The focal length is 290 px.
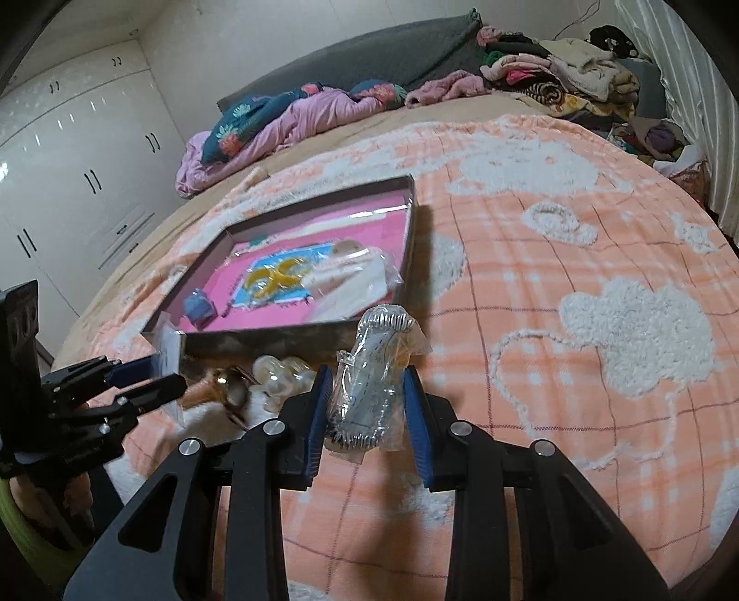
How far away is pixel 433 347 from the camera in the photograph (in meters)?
0.178

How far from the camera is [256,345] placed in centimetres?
20.0

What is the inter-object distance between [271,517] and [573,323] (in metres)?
0.186

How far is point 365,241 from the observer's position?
29.5cm

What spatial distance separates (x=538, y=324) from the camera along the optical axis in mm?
156

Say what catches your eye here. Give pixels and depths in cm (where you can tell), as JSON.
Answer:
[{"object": "silver chain bracelet", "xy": [370, 375]}, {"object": "orange-and-white checked blanket", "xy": [578, 278], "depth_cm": 16.7}]

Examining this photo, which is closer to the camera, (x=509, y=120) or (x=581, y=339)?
(x=581, y=339)

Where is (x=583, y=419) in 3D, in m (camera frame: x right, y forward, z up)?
(0.113, 0.107, -0.060)

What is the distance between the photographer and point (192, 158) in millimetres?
1395

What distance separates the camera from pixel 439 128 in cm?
59.6

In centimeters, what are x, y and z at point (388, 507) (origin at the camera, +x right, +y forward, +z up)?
(1.1, 11.6, -10.3)

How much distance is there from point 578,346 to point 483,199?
0.680 ft

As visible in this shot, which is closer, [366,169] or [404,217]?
[404,217]

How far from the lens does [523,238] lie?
0.704 ft

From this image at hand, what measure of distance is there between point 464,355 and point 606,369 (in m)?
0.093

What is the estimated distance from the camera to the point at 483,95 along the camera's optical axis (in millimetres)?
1026

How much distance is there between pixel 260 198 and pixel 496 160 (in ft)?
1.670

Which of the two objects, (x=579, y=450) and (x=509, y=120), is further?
(x=509, y=120)
